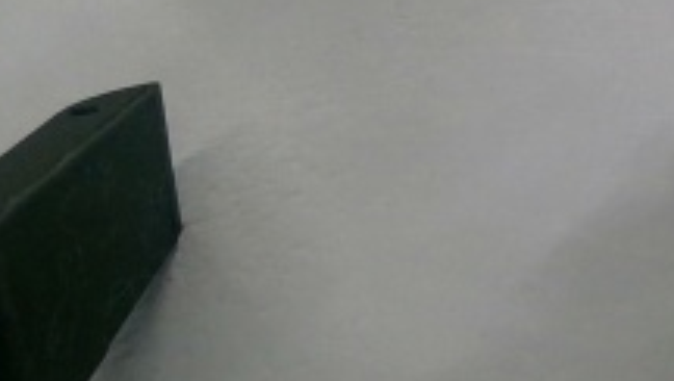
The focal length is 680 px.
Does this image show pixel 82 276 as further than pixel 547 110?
No

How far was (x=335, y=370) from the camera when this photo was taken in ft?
0.31

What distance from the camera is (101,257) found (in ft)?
0.26

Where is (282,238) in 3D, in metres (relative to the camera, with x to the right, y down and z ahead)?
(-0.008, 0.007, 0.103)

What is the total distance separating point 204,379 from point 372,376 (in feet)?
0.07

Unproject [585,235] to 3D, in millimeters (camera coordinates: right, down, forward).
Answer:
(37, 7, 98)

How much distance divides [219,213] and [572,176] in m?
0.05

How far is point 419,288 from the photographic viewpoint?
98mm

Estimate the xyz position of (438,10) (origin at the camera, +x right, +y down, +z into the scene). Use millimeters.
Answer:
(18, -31, 114)

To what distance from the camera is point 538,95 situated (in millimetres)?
107

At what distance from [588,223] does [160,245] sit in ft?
0.20

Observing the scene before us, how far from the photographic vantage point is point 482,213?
0.10 m

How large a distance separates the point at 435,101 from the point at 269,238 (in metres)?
0.03

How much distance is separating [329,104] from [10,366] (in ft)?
0.19

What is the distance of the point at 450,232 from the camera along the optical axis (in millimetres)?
101

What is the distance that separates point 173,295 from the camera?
0.10 m

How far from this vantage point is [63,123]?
8.4 centimetres

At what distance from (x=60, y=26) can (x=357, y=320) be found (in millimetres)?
71

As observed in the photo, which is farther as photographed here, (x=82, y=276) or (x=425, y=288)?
(x=425, y=288)

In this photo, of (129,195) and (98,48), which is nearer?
(129,195)

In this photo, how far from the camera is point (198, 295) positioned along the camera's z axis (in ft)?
0.33
